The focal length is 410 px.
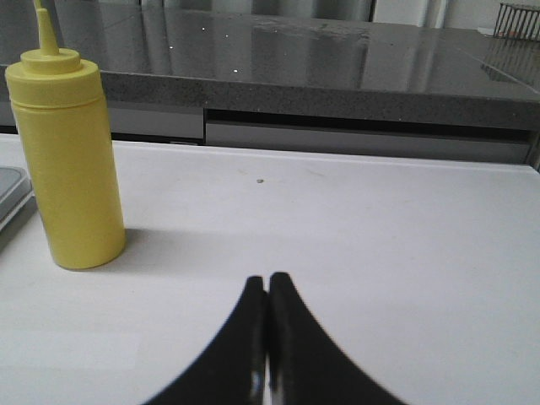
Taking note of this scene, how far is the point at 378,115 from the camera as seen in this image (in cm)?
54.2

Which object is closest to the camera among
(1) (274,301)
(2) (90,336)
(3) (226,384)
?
(3) (226,384)

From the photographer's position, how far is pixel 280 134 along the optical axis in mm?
580

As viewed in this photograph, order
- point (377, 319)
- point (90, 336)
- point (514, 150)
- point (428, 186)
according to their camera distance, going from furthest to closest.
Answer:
point (514, 150) → point (428, 186) → point (377, 319) → point (90, 336)

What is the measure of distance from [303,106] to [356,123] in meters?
0.09

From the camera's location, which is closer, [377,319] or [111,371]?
[111,371]

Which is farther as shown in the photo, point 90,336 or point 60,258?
point 60,258

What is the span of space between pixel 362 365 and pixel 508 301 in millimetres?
153

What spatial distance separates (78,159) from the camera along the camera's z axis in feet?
1.00

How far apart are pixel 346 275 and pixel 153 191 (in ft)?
0.77

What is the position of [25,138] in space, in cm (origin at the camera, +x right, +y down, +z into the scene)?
(-17.0, -3.8, 29.4)

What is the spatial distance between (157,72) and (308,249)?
12.21 inches

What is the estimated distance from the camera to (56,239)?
0.34m

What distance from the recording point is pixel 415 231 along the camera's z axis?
0.43 meters

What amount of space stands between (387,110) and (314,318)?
1.616ft

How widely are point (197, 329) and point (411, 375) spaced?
15.3cm

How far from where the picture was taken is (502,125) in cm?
54.4

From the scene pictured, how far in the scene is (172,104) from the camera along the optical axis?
0.54m

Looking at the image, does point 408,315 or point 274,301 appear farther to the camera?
point 408,315

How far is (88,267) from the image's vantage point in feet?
1.15

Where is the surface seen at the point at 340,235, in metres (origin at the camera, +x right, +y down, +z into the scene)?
(0.074, 0.043, 0.418)

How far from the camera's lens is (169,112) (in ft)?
1.86

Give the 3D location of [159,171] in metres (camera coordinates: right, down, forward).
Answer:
(-0.132, -0.026, 0.511)
